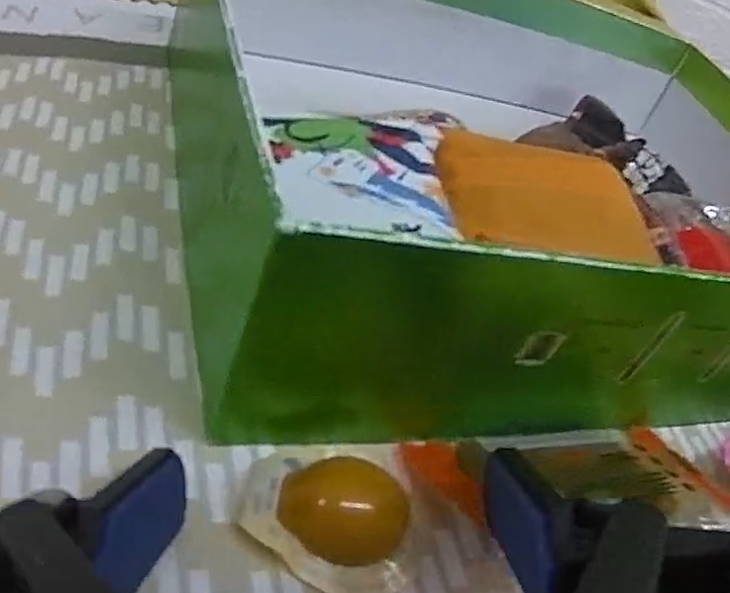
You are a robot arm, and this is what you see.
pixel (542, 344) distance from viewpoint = 17.4 cm
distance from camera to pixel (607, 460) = 19.9 cm
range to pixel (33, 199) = 21.1 cm
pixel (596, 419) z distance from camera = 21.2 cm
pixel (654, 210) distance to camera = 24.9 cm
